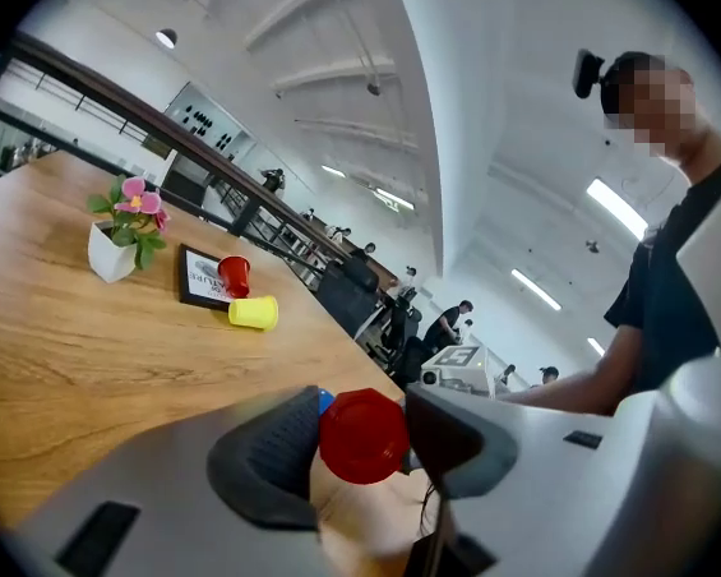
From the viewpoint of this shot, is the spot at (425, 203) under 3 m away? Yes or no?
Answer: no
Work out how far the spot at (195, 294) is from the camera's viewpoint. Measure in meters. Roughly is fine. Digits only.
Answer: 0.28
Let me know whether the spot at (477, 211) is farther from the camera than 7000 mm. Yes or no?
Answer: no
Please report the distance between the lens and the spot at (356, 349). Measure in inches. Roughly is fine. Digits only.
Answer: 26
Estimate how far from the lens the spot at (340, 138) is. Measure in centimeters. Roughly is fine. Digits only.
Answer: 417
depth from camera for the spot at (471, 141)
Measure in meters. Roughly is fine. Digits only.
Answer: 1.54
